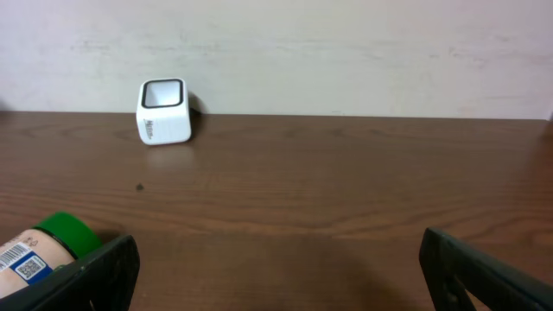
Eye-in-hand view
<question>If both were identical tools, which would look larger to this wrist camera, the green cap at (62, 225) or the white barcode scanner?</question>
<answer>The green cap.</answer>
<question>Suppose two grippers wait at opposite side edges of the image. Which one, left or right, has the shorter reach to the white barcode scanner?</question>
<answer>Left.</answer>
<question>Splitting the image down the middle, would the right piece hold less or more of the white barcode scanner than the left piece?</question>
<answer>Less.</answer>
